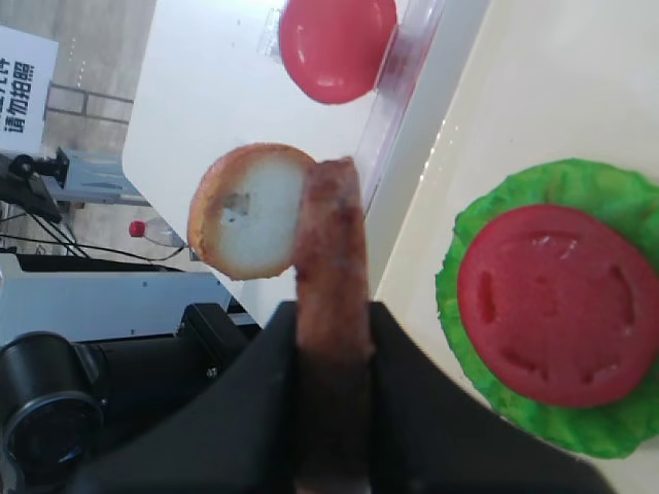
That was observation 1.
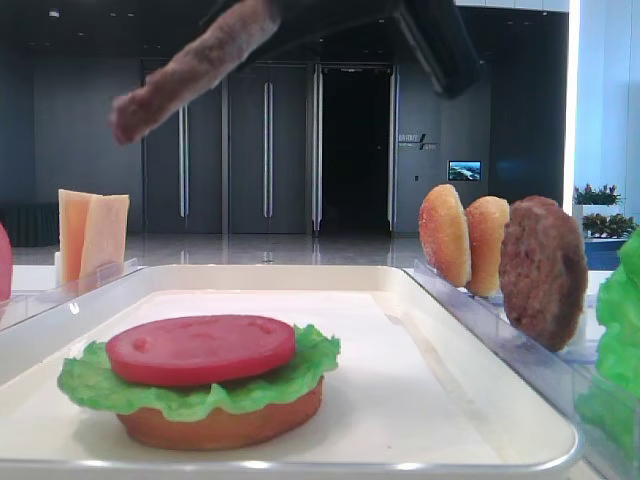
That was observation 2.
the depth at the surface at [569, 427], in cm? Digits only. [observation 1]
19.5
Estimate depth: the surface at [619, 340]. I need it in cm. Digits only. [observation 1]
18.3
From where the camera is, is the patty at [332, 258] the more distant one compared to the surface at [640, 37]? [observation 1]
Nope
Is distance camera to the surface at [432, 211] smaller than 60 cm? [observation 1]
Yep
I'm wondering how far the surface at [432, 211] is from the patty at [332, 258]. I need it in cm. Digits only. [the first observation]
20.5
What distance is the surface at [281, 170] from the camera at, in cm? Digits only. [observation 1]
31.3
